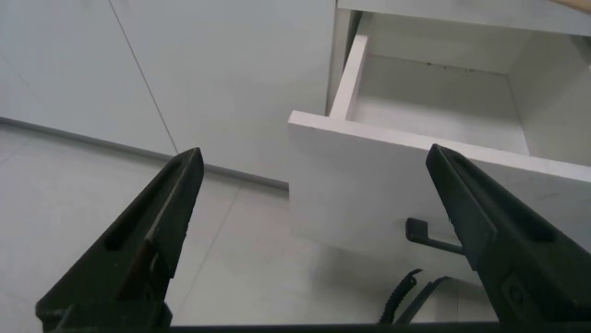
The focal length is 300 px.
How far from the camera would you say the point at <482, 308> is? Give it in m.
0.674

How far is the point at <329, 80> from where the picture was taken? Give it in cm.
51.3

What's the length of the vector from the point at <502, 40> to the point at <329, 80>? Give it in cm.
35.2

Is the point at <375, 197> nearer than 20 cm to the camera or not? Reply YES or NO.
NO

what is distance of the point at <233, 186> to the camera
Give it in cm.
88.4

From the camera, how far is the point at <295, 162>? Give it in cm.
30.3

